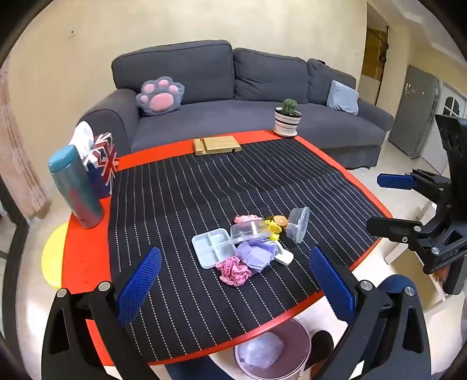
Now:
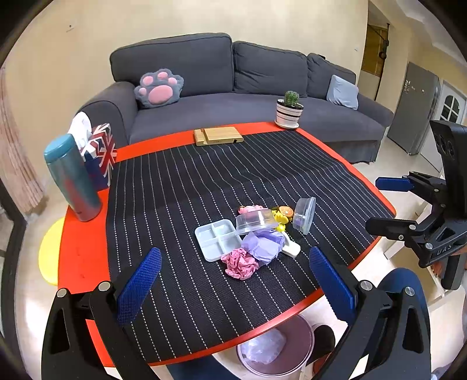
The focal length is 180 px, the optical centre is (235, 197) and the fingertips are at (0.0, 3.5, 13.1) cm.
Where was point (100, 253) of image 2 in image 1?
[102, 260]
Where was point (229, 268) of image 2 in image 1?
[224, 275]
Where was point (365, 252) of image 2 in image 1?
[362, 257]
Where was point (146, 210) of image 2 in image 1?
[146, 219]
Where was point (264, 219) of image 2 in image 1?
[257, 229]
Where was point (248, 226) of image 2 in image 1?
[242, 235]
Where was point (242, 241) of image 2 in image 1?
[236, 249]
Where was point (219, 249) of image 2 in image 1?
[214, 256]
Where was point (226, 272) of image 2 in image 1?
[220, 279]
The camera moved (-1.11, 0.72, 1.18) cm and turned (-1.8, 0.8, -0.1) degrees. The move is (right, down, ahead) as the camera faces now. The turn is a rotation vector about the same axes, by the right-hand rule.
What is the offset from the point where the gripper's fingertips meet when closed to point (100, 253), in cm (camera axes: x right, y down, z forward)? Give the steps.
Match in image 1: (102, 260)
Lens distortion: too large to triangulate
Estimated depth ~ 21.7 cm
Right of the camera ~ -21.5 cm
Down from the camera ~ 8.9 cm
From the fingertips = (right, down, depth) - fingertips = (-21.5, 8.9, 21.7) - (0.0, 3.5, 13.1) = (-21.5, 5.4, 8.6) cm
Would the fingertips close on that exact spot? no
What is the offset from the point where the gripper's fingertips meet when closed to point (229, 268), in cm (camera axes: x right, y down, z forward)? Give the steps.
Match in image 1: (224, 275)
Lens distortion: small
With the camera's turn undone = (224, 275) rotated by (1.8, -0.8, 0.1) degrees = (222, 268)
Parallax in x = 222 - 229 = -7 px, too small to triangulate
Estimated depth ~ 21.4 cm
Right of the camera ~ -0.7 cm
Down from the camera ~ 8.8 cm
From the fingertips = (right, down, depth) - fingertips = (-0.7, 8.8, 21.4) - (0.0, 3.5, 13.1) = (-0.7, 5.3, 8.3) cm
Would the fingertips close on that exact spot? no
